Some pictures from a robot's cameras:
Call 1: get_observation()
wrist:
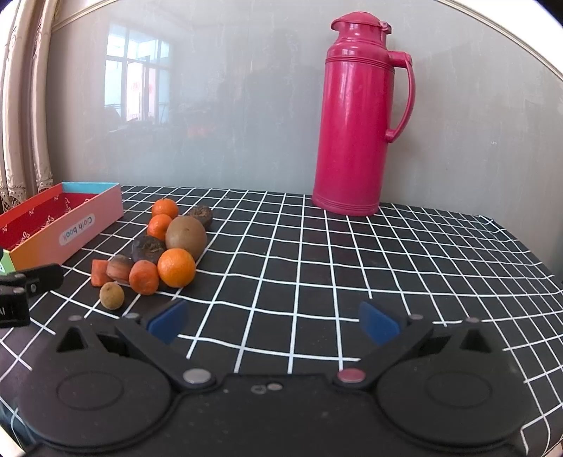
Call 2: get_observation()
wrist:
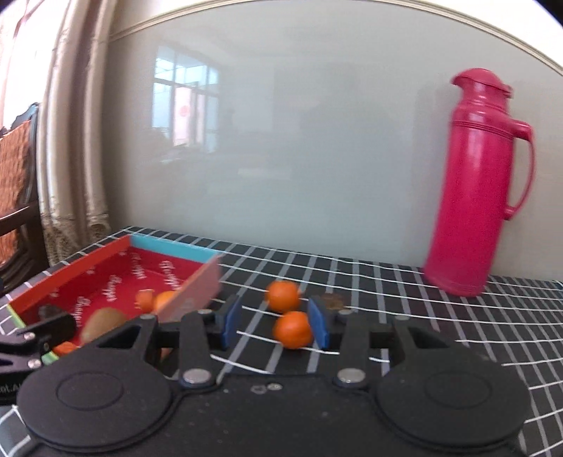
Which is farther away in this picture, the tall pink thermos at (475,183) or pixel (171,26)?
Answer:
pixel (171,26)
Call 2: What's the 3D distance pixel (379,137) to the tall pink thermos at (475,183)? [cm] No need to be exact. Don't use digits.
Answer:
twenty centimetres
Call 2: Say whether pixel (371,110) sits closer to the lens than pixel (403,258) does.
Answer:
yes
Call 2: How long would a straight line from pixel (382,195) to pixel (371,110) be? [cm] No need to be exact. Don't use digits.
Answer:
sixteen centimetres
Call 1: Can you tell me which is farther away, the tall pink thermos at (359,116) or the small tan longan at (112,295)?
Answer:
the tall pink thermos
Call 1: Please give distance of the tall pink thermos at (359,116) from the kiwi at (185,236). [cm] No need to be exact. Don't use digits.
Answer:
thirty-three centimetres
